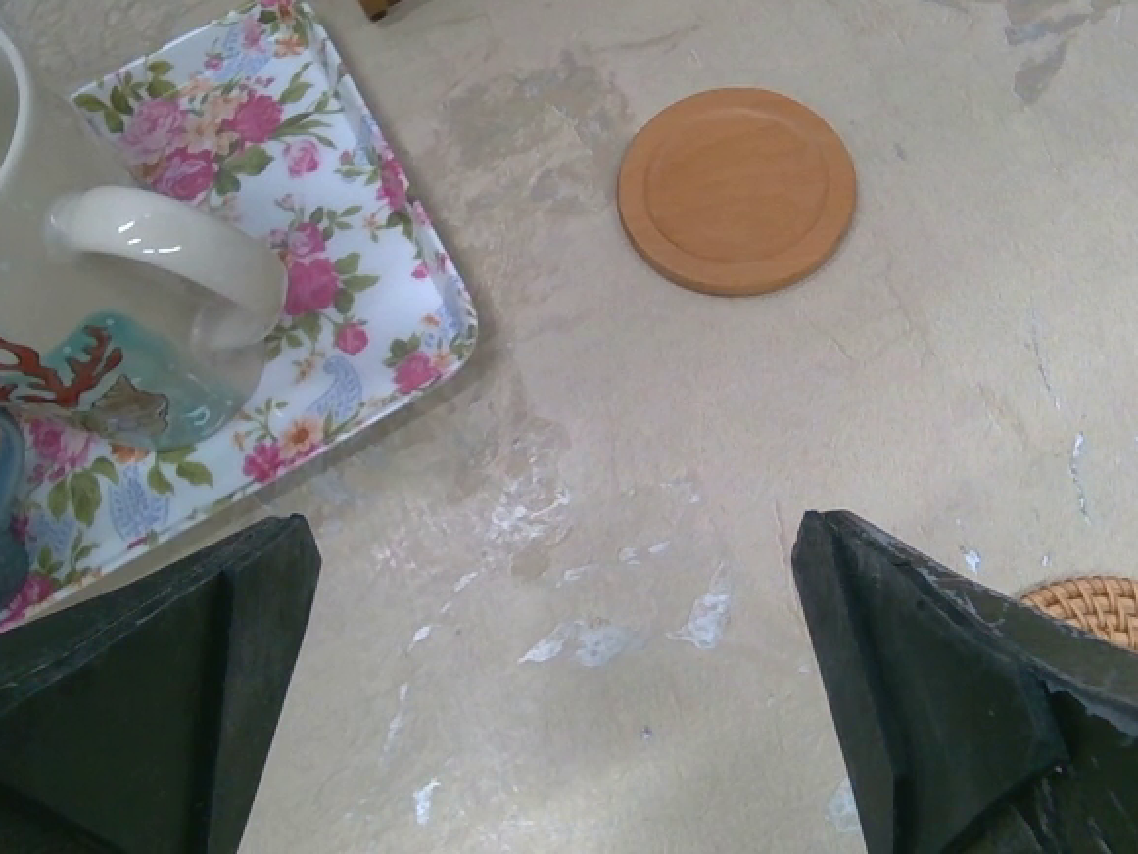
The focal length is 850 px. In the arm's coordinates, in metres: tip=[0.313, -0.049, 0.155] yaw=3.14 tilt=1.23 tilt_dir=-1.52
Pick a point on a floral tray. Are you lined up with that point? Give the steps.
Floral tray: pixel (234, 118)
Going straight down, the gripper lands at: (638, 630)
Gap right in the picture: about -0.173 m
Gap up in the picture: about 0.219 m
Picture right, in the arm's axes = (cos(yaw), sin(yaw)) = (cos(3.14), sin(3.14)) = (-1.000, 0.002)
Picture up, in the arm's axes = (-sin(yaw), cos(yaw)) = (-0.002, -1.000)
Move = gap right * picture right + gap up * picture up = -0.173 * (-1.000, 0.002) + 0.219 * (-0.002, -1.000) = (0.173, -0.219) m
Target = tip + move = (0.313, -0.049) + (0.173, -0.219) = (0.486, -0.268) m
Length of the move = sqrt(0.173^2 + (-0.219)^2) = 0.279 m
Lined up (within 0.02 m)? 0.279 >= 0.02, so no
